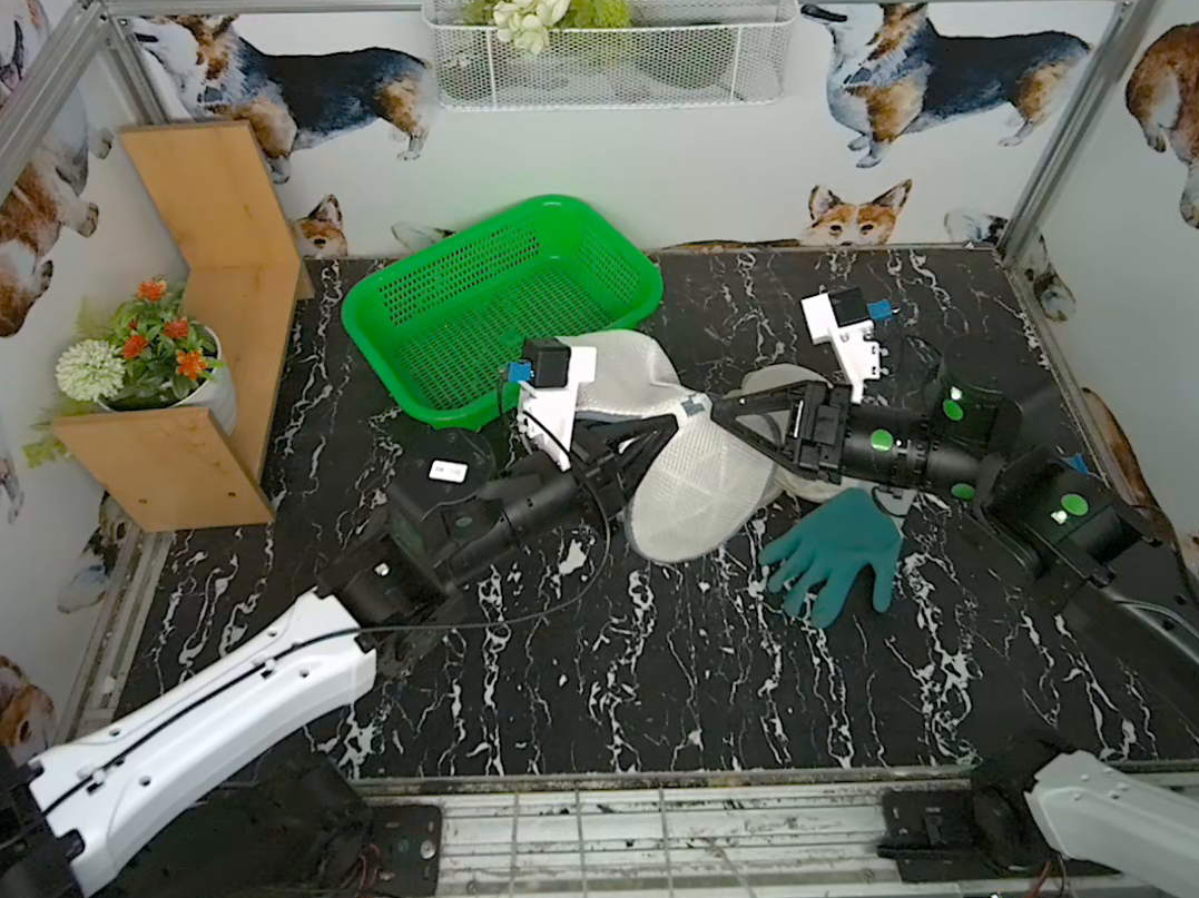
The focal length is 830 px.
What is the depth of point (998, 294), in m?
1.199
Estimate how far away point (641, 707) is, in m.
0.836
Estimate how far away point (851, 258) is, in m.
1.249
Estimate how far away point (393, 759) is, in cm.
81.0
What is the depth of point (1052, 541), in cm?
51.1
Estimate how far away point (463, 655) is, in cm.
87.2
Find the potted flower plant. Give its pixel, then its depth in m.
(151, 353), 0.839 m
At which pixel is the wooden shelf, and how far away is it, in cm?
(170, 469), 85.3 cm
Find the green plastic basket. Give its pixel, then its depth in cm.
(441, 323), 115.3 cm
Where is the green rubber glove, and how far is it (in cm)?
(849, 531), 94.5 cm
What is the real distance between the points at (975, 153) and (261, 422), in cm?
99.8
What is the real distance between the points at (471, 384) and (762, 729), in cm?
52.8
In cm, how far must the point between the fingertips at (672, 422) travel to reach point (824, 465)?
13.1
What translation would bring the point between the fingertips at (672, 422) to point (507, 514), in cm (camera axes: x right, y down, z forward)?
-12.5, 5.7, -7.3
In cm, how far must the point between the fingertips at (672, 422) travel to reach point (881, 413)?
15.7
